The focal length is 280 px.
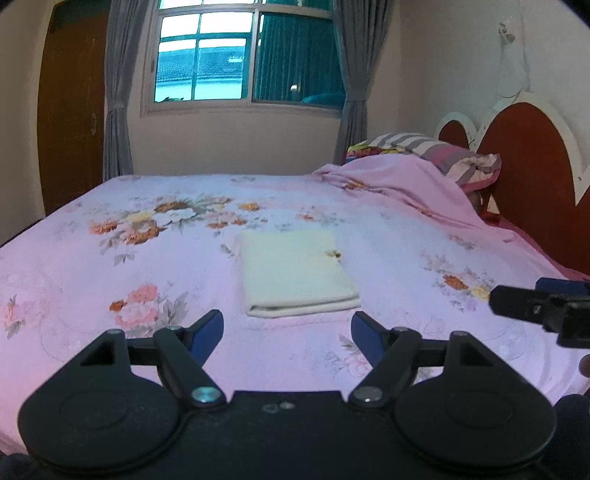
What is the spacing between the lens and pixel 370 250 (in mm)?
615

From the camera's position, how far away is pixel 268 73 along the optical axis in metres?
1.822

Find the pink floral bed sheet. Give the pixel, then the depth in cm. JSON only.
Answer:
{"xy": [111, 266], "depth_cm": 46.9}

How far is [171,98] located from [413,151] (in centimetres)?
182.3

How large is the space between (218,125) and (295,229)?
156.2 centimetres

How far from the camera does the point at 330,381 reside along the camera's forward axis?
0.290 meters

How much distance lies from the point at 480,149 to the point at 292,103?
1417 millimetres

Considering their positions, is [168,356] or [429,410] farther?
[168,356]

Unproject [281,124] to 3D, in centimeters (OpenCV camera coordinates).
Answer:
(-6.7, -96.3, 192.9)

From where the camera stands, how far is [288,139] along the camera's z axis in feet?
6.496

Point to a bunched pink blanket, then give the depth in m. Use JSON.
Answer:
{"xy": [406, 185], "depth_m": 0.931}

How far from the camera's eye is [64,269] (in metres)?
0.437

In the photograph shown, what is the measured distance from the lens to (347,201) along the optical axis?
979 millimetres

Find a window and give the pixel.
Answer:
[243,55]

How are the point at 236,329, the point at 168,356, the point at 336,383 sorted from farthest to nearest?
the point at 236,329, the point at 336,383, the point at 168,356

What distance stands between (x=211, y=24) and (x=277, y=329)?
92.37 inches

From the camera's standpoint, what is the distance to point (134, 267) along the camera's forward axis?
476 mm

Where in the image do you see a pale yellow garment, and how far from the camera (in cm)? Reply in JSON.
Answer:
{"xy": [295, 271], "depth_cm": 47.1}

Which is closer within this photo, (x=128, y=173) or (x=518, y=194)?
(x=518, y=194)

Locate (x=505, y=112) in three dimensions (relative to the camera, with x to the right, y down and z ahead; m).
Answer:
(0.983, -0.634, 0.832)

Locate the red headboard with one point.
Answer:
[531,177]

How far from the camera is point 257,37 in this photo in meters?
1.669
